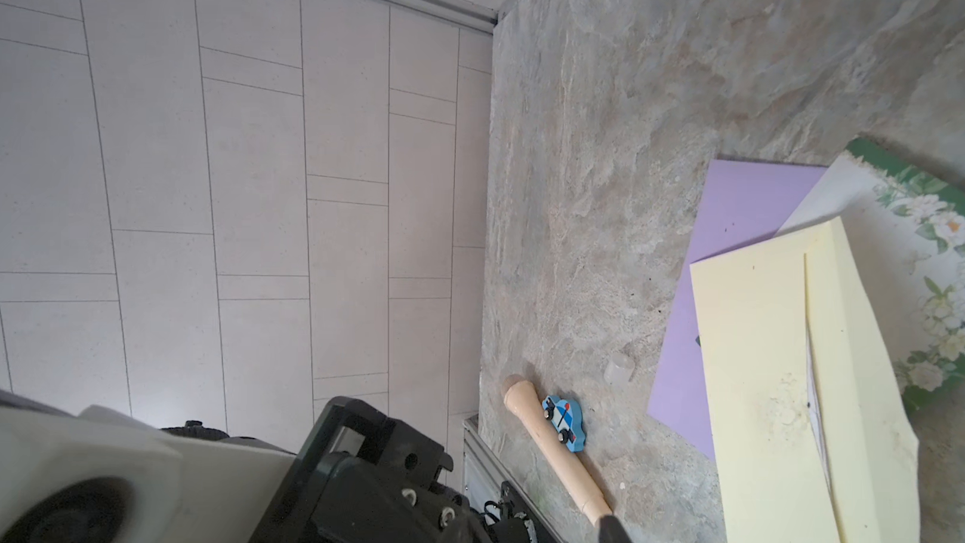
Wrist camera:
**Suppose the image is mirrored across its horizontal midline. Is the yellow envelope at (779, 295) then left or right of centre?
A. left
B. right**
B

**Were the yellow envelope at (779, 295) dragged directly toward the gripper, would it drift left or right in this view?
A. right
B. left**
B

